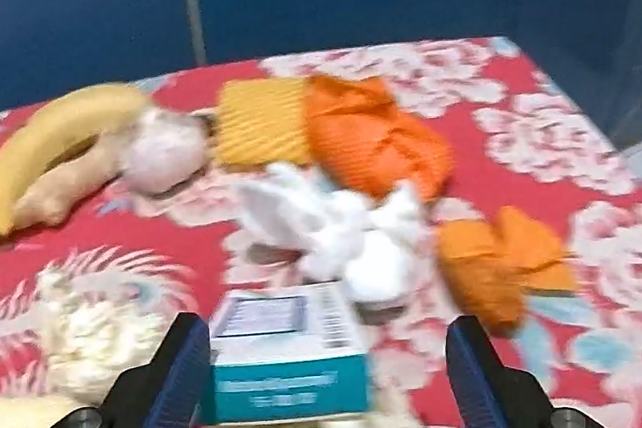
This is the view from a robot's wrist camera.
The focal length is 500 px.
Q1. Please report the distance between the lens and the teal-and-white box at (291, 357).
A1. 125mm

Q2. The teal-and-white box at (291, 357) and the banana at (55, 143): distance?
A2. 239mm

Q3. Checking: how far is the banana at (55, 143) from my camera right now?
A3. 281mm

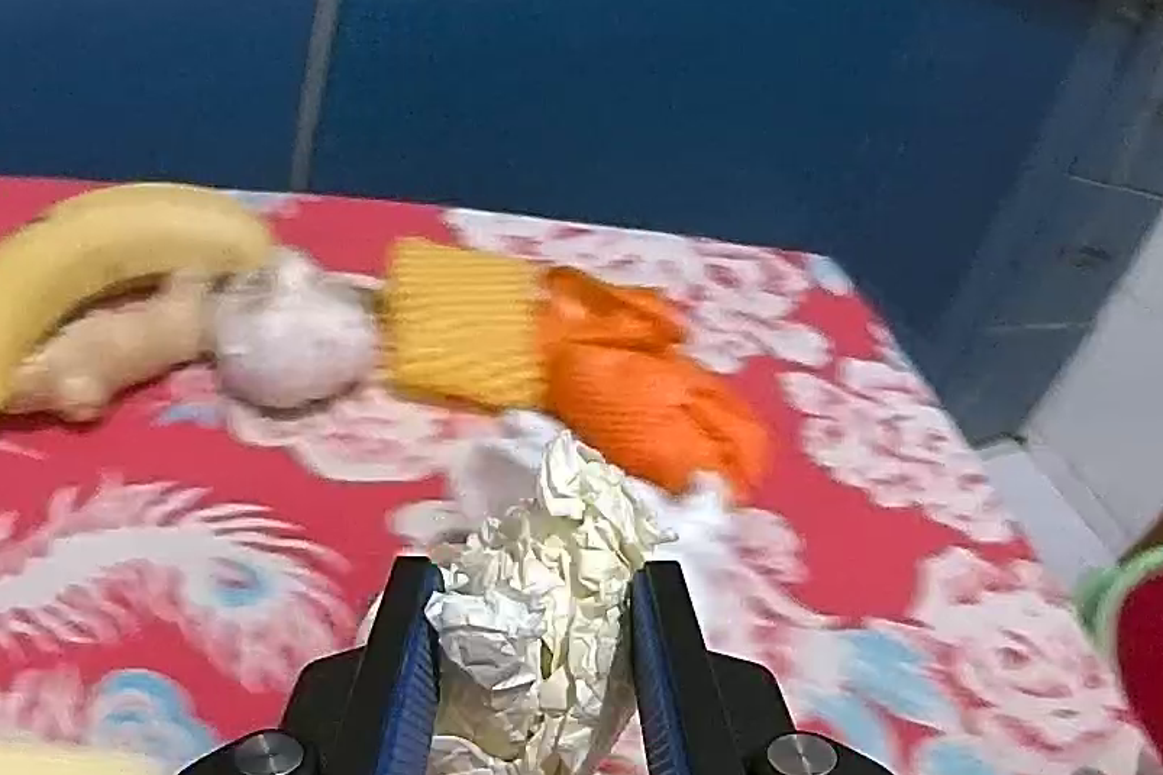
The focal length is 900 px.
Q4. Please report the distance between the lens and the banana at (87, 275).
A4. 278mm

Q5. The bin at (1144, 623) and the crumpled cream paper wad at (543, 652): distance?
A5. 457mm

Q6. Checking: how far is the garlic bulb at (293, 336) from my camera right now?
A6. 268mm

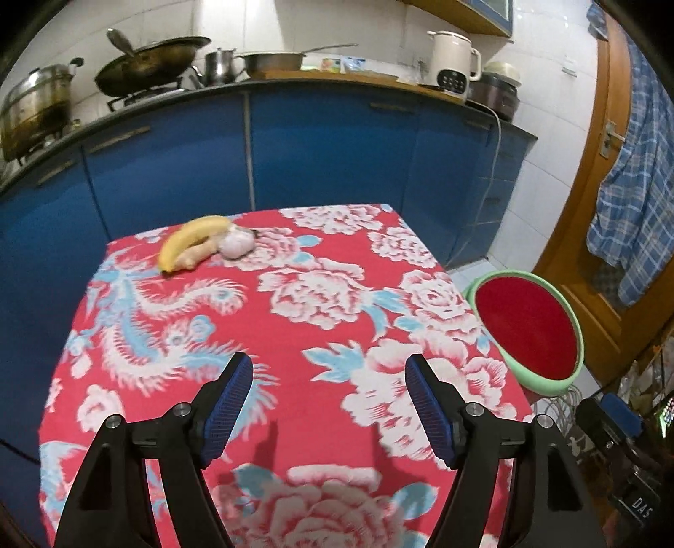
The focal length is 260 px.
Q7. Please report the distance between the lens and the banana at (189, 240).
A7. 349mm

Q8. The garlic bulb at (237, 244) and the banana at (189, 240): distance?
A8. 91mm

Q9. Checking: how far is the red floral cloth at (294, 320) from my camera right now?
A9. 280mm

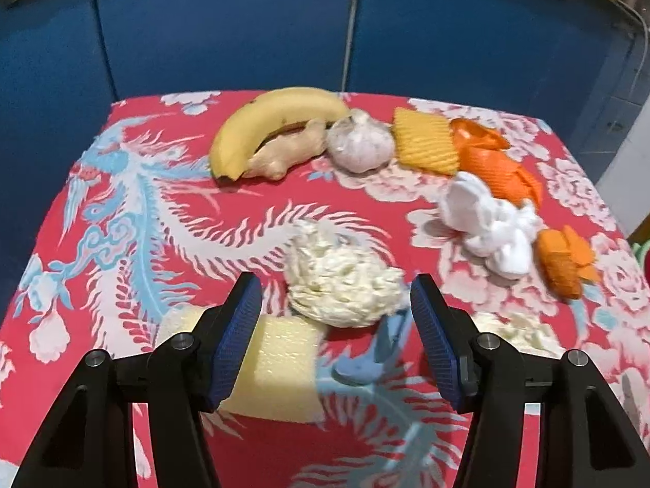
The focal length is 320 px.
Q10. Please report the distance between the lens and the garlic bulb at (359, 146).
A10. 237mm

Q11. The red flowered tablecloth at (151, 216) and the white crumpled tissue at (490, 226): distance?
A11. 237mm

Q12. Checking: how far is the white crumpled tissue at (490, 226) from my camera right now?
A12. 187mm

